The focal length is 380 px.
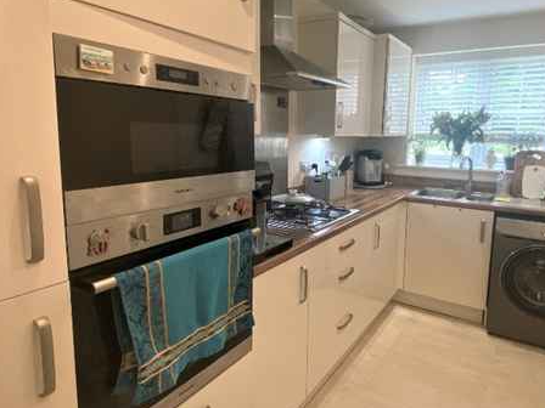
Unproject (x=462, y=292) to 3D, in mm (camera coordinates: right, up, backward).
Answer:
(1412, -643, -2677)

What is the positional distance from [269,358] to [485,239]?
1.84 m

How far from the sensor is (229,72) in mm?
1177

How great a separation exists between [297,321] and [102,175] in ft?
3.58

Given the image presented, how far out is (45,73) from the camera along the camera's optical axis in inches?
29.9

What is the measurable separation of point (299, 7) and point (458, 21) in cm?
147

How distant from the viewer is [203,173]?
1.15 metres

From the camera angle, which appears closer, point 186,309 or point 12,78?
point 12,78

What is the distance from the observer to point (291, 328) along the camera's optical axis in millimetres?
1642

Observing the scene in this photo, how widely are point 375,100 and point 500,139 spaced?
3.78 feet

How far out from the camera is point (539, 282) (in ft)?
7.69

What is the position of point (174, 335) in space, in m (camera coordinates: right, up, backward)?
(-0.25, -0.34, -1.06)

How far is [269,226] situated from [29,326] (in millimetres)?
1205

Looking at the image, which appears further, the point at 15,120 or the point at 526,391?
the point at 526,391

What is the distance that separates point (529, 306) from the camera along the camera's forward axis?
2.37 metres

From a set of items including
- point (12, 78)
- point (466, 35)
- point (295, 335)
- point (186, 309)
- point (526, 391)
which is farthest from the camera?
point (466, 35)

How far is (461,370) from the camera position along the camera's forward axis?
2214mm

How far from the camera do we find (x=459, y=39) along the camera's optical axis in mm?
3057

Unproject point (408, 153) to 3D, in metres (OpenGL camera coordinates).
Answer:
(1.34, 0.50, -3.52)

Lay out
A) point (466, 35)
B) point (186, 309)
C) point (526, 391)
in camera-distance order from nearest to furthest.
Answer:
point (186, 309) < point (526, 391) < point (466, 35)

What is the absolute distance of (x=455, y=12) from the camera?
109 inches

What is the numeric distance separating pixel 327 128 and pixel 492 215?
50.9 inches

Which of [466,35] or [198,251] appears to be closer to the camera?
[198,251]
